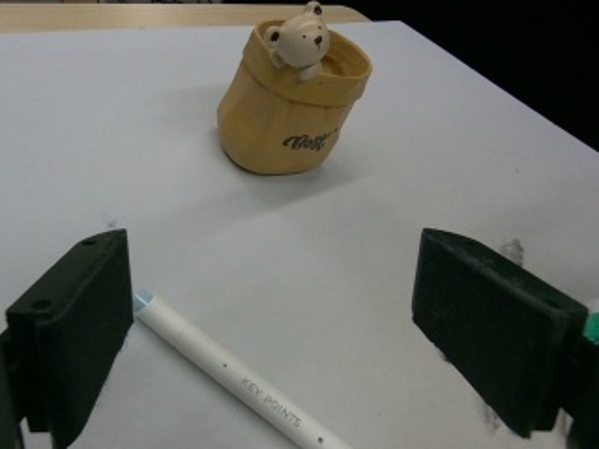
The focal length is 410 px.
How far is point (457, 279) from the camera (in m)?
0.083
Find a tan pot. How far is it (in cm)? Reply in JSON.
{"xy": [281, 115], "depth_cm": 23.8}
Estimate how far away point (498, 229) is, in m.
0.305
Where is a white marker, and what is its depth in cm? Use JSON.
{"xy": [236, 378], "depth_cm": 16.9}
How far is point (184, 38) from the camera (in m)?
0.383
